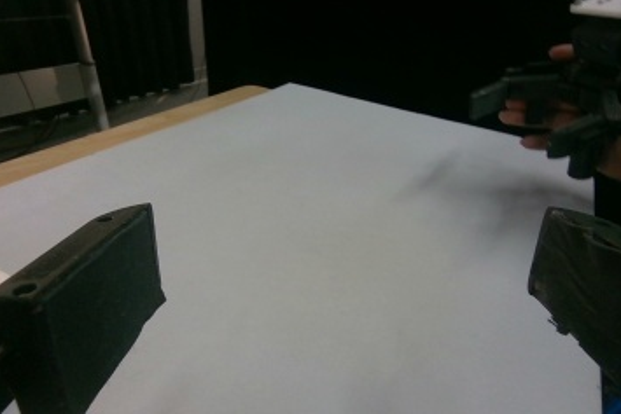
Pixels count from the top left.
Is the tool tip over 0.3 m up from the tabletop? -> no
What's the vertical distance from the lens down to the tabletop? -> The camera is at 0.206 m.
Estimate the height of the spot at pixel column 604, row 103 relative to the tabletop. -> It's 0.124 m up.
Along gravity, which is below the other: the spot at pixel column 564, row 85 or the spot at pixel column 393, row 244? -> It's the spot at pixel column 393, row 244.
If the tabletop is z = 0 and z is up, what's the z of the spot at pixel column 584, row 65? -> Its height is 0.140 m.
